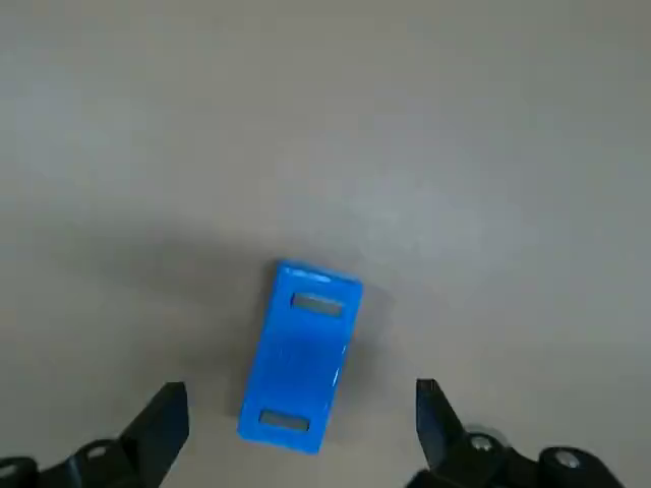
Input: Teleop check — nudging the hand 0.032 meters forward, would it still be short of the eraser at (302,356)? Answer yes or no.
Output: Yes.
